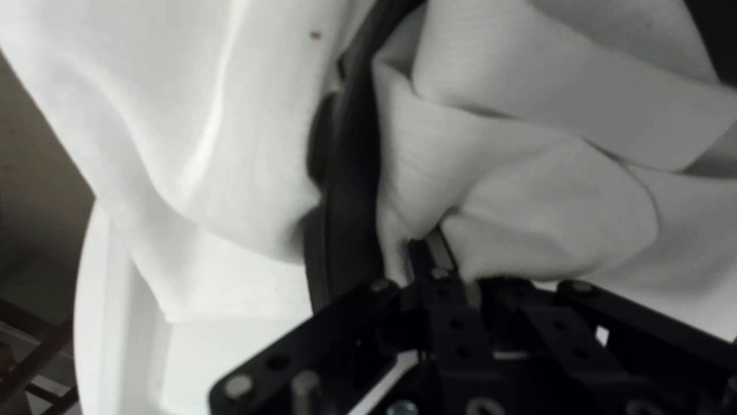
The camera sees the point at <281, 355> at a depth of 92 mm.
Of the two, the point at <318, 316> and the white towel @ <535, 133>, the one nearest the camera is the point at <318, 316>.
The camera depth at the point at <326, 325> is 102 mm.
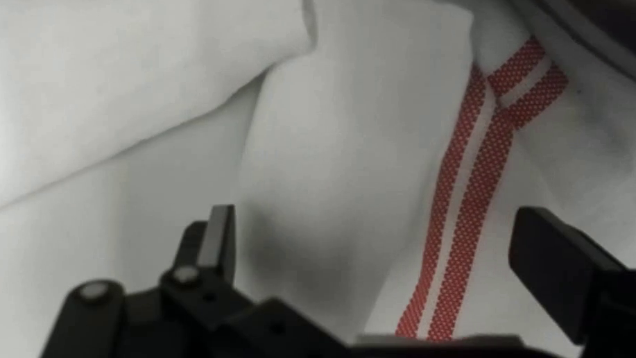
The camera sees the red-striped white cloth towel @ <399, 144> at a depth of 155 mm.
Of the two, the point at <368, 159> and the point at <107, 343>, the one nearest the camera is the point at <107, 343>.
The camera depth at the point at <66, 147> is 171 mm.
